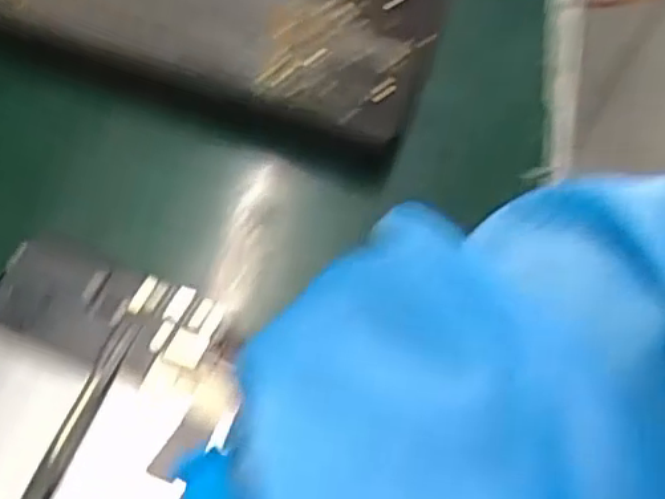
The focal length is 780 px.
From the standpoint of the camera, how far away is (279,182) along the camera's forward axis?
1.301ft

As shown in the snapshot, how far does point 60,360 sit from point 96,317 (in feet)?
0.07

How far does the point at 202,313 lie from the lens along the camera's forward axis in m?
0.32

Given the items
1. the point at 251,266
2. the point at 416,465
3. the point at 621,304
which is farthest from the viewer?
the point at 251,266

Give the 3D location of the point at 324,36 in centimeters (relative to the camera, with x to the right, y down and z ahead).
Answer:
(-0.5, -11.7, 43.2)

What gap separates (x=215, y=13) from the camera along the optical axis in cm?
42.6

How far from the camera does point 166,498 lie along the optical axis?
0.901 feet

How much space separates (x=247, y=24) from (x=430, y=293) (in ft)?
0.87

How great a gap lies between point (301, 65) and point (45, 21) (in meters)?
0.14

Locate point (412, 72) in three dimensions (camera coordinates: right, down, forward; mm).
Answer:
(41, -94, 427)

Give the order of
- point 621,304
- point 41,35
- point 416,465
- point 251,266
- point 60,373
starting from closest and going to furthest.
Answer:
point 416,465
point 621,304
point 60,373
point 251,266
point 41,35

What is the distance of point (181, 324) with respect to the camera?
0.31 metres

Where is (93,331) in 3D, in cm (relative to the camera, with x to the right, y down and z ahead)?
(-9.6, 3.3, 30.5)

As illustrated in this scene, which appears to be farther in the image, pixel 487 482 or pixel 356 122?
pixel 356 122

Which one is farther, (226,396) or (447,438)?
(226,396)

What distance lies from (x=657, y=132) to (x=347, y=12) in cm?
187.8

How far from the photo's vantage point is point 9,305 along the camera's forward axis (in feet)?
0.99

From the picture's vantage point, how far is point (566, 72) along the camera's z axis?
476 mm

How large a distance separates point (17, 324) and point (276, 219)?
13.6cm

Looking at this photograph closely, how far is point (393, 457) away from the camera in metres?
0.18

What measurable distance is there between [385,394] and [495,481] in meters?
0.03

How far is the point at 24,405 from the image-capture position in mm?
286
